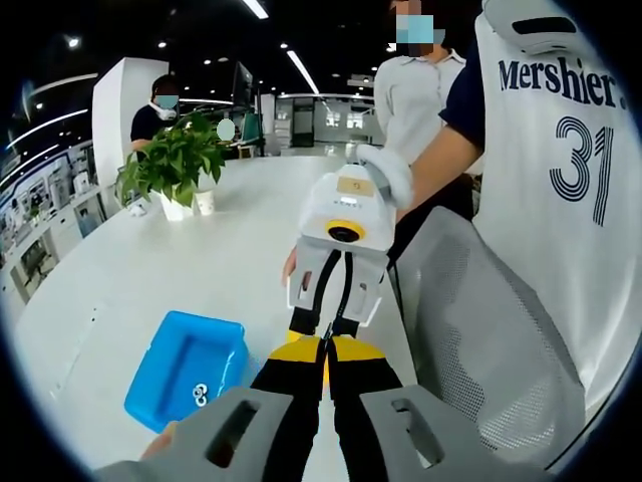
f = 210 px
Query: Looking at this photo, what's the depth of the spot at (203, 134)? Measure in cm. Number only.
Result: 49.6
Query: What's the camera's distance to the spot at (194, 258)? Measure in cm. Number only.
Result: 41.8
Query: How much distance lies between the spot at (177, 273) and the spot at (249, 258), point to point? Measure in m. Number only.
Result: 0.169
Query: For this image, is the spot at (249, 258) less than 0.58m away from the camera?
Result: yes
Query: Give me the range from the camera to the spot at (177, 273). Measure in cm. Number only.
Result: 37.0
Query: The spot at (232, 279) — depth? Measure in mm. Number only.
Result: 370
